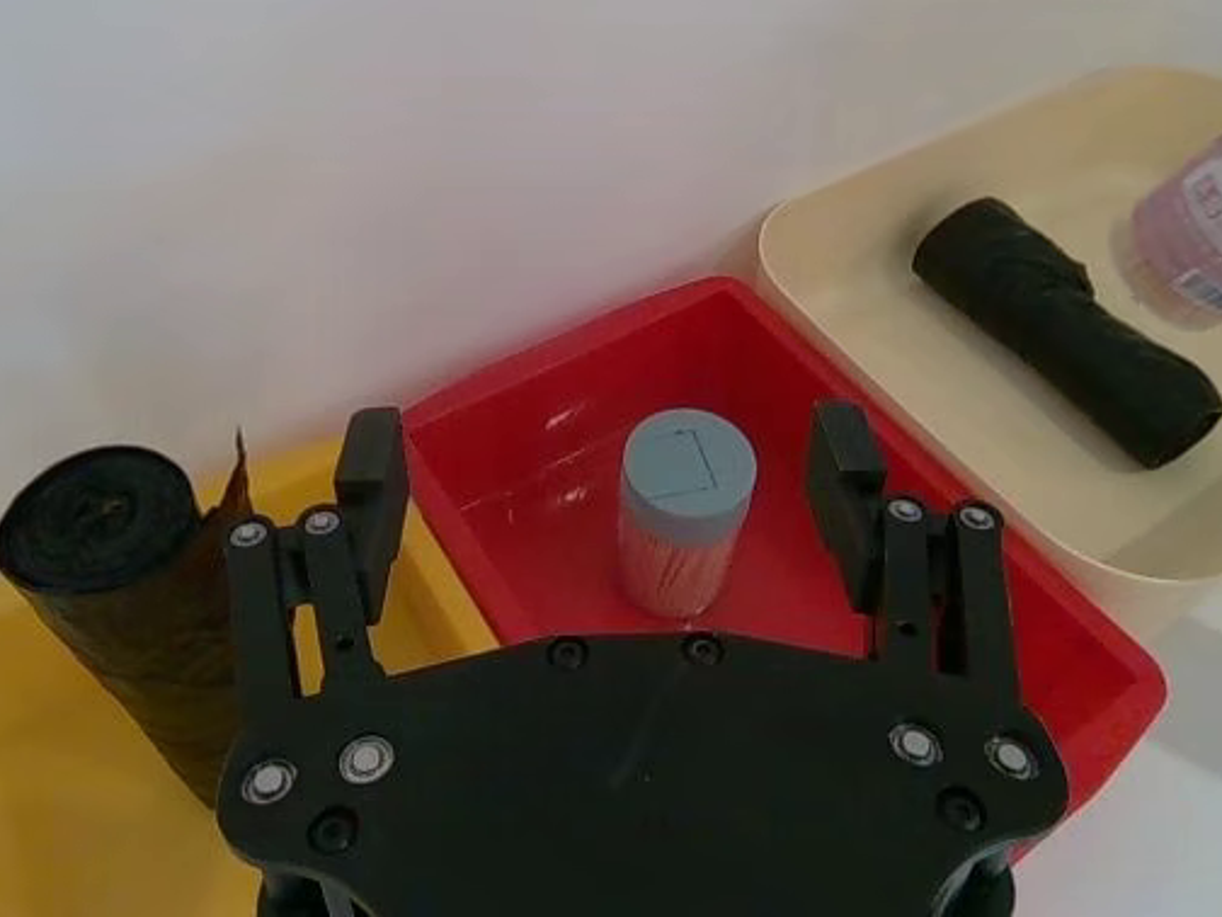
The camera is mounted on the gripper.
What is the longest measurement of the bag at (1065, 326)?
17.3 cm, roughly.
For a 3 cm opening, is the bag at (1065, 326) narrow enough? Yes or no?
No
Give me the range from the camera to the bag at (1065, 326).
Its depth is about 48.1 cm.
